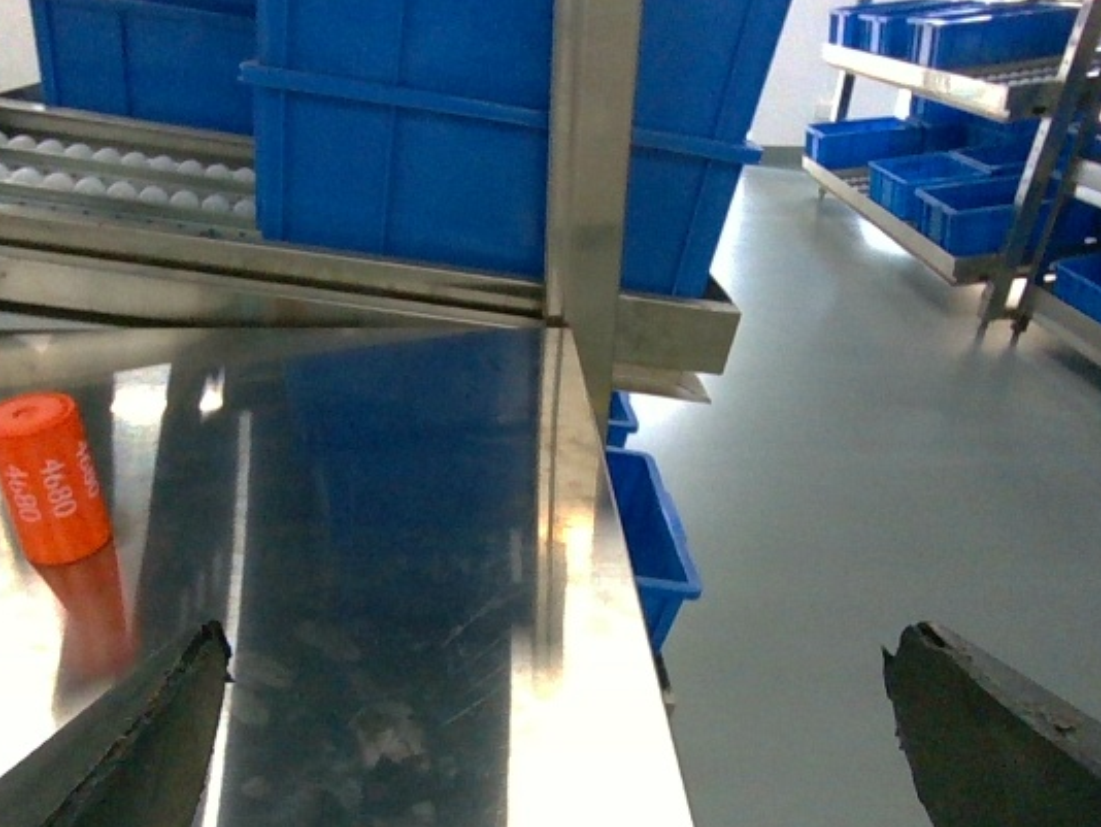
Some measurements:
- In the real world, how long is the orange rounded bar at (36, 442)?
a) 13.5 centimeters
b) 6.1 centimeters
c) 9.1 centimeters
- c) 9.1 centimeters
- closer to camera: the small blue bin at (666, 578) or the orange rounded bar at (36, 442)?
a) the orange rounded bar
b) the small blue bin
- a) the orange rounded bar
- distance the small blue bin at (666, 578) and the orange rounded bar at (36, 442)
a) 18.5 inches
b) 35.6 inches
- b) 35.6 inches
